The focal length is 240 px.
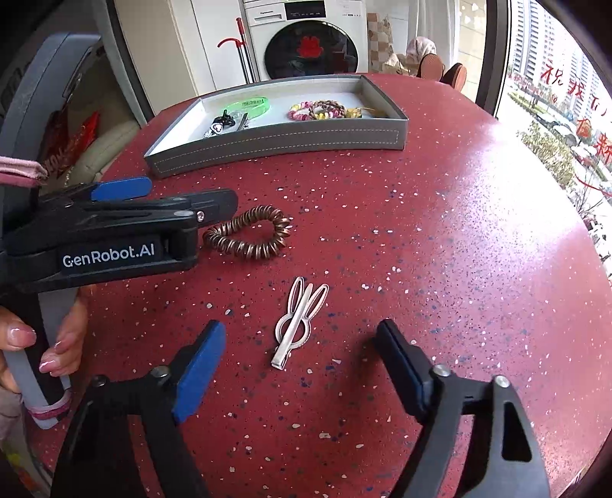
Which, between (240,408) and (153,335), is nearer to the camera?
(240,408)

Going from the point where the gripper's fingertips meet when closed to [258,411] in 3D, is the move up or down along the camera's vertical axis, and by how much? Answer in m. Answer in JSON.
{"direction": "down", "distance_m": 0.043}

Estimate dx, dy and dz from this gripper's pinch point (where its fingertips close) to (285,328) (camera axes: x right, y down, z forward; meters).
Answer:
(-0.009, 0.001, 0.000)

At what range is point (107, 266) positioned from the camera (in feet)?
0.21

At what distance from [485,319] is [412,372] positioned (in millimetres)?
89

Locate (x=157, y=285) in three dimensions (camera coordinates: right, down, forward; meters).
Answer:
(-0.109, 0.018, 0.157)

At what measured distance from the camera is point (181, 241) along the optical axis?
75mm

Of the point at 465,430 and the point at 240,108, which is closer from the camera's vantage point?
the point at 465,430

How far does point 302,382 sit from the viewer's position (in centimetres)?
11.3

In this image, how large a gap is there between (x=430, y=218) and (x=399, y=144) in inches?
3.86

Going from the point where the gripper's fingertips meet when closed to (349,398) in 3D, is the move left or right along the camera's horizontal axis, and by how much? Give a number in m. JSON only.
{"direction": "right", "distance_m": 0.025}

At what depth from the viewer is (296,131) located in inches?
7.84

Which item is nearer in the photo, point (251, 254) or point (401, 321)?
point (401, 321)

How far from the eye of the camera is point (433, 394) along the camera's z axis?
0.198 feet

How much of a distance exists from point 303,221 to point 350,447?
0.15 metres

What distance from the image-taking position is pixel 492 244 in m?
0.14

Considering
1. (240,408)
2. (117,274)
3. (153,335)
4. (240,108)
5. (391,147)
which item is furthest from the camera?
(240,108)

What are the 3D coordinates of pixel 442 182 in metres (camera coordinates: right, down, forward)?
(0.134, -0.074, 0.181)

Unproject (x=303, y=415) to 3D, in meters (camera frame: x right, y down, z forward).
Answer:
(0.002, 0.079, 0.103)

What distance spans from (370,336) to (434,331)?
0.131 feet

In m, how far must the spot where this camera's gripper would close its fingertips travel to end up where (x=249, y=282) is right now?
0.04

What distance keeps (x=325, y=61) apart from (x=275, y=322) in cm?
135.0

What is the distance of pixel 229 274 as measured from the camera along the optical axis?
0.15 metres

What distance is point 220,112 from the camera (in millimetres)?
332

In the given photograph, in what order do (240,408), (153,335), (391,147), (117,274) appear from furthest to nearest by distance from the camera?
1. (391,147)
2. (153,335)
3. (240,408)
4. (117,274)

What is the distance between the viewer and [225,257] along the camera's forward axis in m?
0.16

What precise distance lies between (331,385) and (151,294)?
14.2 cm
